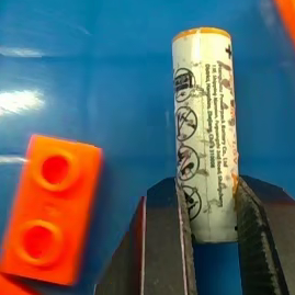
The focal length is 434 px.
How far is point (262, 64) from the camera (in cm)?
11.1
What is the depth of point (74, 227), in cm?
9.4
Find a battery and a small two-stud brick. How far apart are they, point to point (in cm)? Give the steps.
Battery: pixel (205, 134), depth: about 9.4 cm
Small two-stud brick: pixel (45, 209), depth: about 9.4 cm
Gap across the image: about 3.9 cm
Depth gap = 9.4 - 9.4 = 0.0 cm
Total distance = sqrt(gap across the image^2 + depth gap^2) = sqrt(3.9^2 + 0.0^2) = 3.9 cm
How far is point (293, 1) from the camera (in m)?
0.106
